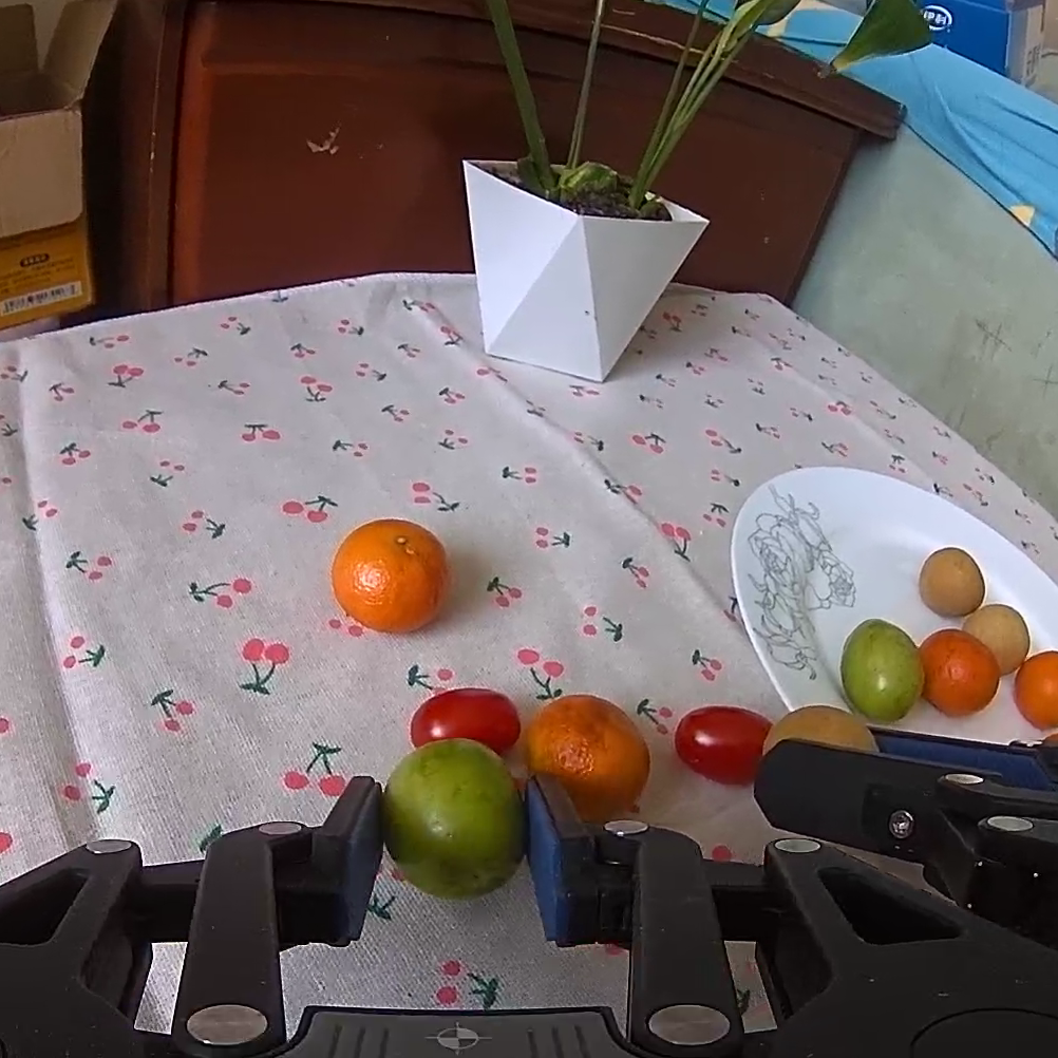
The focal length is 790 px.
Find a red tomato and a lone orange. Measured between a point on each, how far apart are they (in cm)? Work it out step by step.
Red tomato: at (465, 718), depth ≈ 18.7 cm
Lone orange: at (391, 575), depth ≈ 20.5 cm
Gap in the image plane ≈ 4.0 cm
Depth gap = 20.5 − 18.7 = 1.8 cm
Distance = √(gap in the image plane² + depth gap²) = √(4.0² + 1.8²) = 4.4 cm
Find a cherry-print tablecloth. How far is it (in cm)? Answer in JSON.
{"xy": [37, 531], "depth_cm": 21.8}
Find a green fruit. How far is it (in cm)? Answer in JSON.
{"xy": [454, 818], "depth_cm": 13.9}
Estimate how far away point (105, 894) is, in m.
0.080
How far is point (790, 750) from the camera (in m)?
0.147
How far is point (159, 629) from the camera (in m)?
0.202
